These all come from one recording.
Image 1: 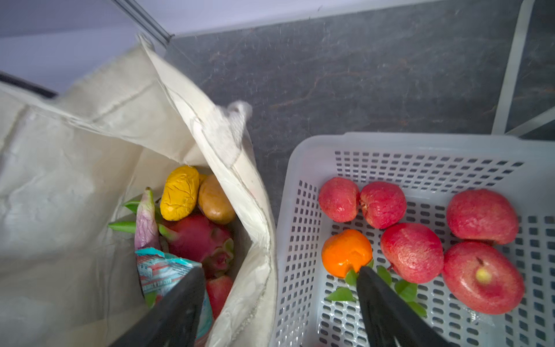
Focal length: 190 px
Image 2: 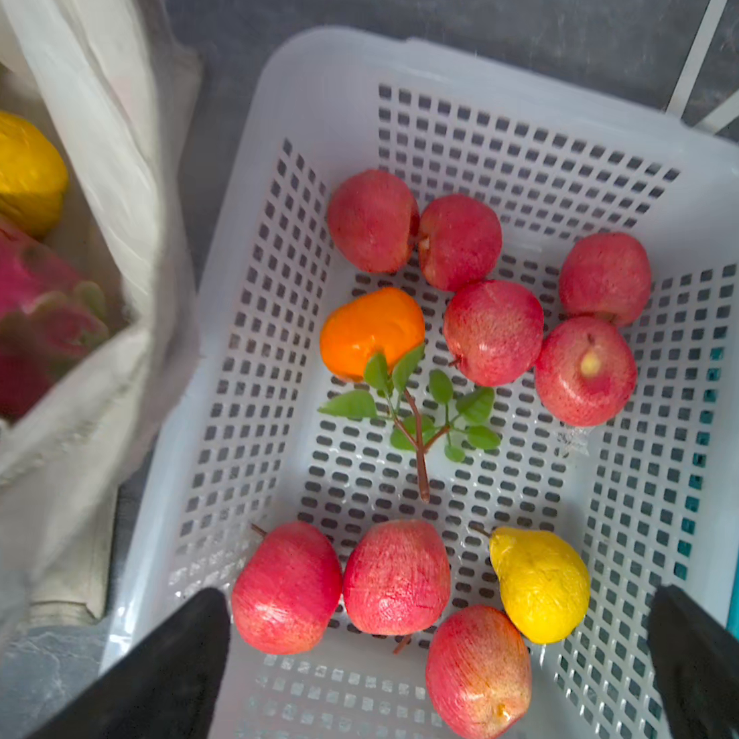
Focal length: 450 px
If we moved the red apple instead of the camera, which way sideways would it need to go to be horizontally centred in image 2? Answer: Left
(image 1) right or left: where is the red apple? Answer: Right
